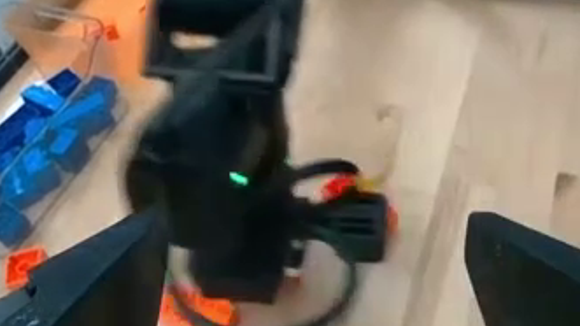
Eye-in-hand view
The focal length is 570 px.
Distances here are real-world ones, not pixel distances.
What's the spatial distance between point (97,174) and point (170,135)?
0.355 m
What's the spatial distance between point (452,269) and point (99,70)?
0.418 m
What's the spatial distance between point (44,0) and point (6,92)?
0.134 m
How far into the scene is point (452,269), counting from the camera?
0.478 m
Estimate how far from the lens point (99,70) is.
0.617 m
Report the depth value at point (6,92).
0.684 m
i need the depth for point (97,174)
0.589 m
